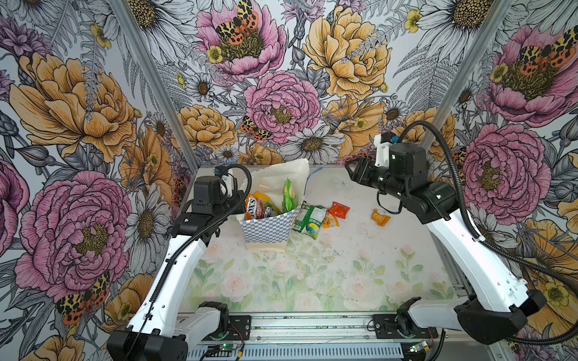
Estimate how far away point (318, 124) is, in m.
1.07
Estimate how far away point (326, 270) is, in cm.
88.1
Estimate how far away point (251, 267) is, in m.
0.88
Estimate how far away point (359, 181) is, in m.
0.58
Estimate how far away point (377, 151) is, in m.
0.58
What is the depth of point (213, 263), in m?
0.89
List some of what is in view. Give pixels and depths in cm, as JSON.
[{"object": "blue checkered paper bag", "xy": [272, 233], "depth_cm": 78.1}, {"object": "green Lays chips bag", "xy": [289, 202], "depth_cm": 84.4}, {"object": "small orange white candy packet", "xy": [330, 220], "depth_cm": 100.0}, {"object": "orange white snack packet", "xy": [250, 209], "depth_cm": 83.8}, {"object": "small orange snack packet", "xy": [382, 220], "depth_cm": 101.2}, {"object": "green white snack packet", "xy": [309, 219], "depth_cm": 98.6}]
